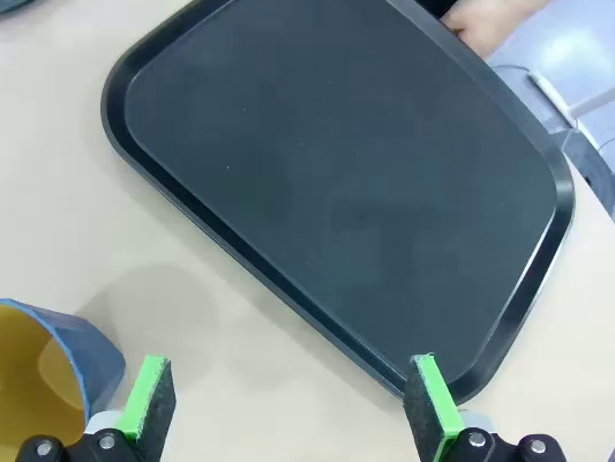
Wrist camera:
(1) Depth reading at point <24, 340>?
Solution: 18.9 centimeters
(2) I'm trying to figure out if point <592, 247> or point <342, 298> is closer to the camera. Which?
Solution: point <342, 298>
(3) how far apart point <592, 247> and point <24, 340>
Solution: 46.8 centimeters
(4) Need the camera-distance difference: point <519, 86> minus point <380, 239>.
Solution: 120.0 centimeters
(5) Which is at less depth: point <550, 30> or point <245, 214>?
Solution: point <245, 214>
